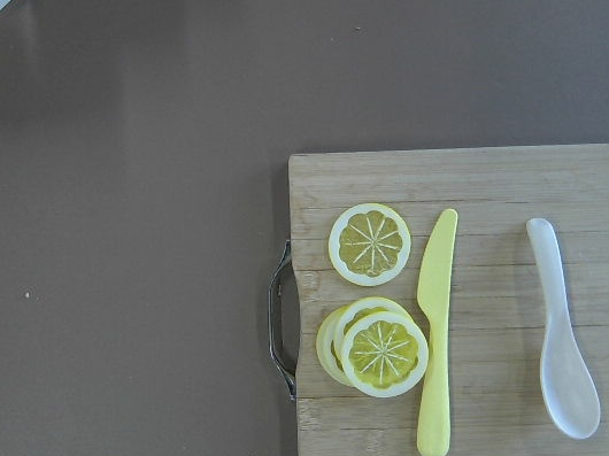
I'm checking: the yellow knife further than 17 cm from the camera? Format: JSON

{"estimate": true}

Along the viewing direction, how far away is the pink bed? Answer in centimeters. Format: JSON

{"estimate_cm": null}

